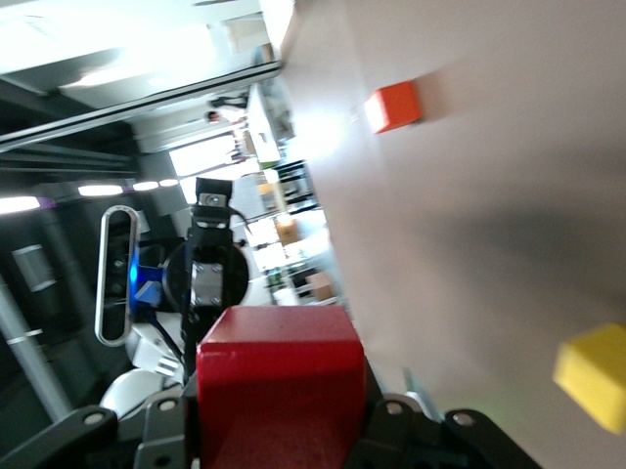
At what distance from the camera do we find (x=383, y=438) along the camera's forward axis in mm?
100

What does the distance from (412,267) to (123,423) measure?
2.015ft

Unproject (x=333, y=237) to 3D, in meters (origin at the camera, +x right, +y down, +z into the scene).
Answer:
(0.060, 0.006, 1.304)

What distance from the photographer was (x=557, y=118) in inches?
11.27

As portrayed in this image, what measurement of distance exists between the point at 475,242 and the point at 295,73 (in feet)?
2.785

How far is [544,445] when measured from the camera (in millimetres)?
445

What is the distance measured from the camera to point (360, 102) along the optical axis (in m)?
0.677

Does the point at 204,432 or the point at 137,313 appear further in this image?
the point at 137,313

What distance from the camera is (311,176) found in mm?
1343

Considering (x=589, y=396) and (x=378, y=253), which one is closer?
(x=589, y=396)

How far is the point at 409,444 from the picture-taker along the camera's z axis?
0.331ft

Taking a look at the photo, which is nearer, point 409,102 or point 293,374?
point 293,374

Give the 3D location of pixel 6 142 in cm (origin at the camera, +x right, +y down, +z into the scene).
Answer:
(-97.0, -29.5, 117.7)

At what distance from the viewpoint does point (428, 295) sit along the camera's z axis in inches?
25.64

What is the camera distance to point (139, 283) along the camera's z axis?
1.177 ft

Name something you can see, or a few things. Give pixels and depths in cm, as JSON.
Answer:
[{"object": "red block", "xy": [279, 376], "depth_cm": 11.5}]

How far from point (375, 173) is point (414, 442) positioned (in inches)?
25.31

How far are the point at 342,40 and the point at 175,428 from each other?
691 mm
